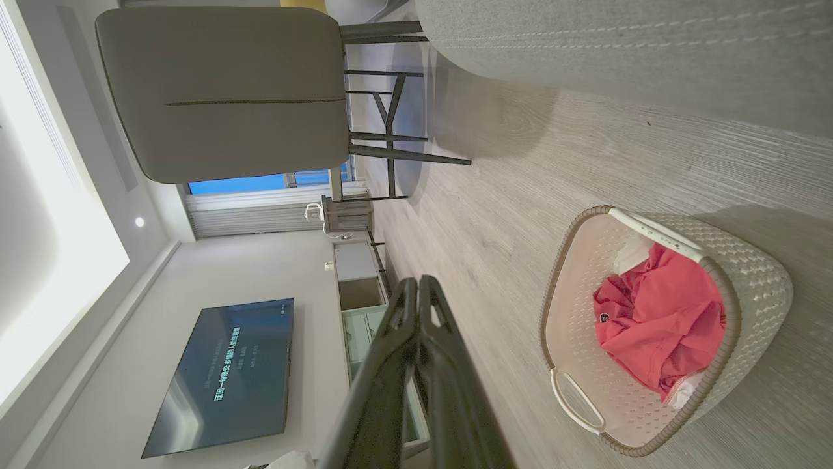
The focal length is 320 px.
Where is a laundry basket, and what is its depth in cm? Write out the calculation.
Position in the image: (606, 399)
Edge pixels: (584, 427), (706, 223)
Size in pixels = √((706 − 584)² + (427 − 223)²) = 238 px
Actual size ≈ 31.4 cm
Distance from the camera = focal length × actual size / size in pixels = 320 × 31.4 / 238 = 42.2 cm
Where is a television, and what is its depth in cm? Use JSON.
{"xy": [224, 404], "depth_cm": 181.9}
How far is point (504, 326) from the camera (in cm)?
97.8
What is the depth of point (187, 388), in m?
1.900
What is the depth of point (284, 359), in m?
2.087
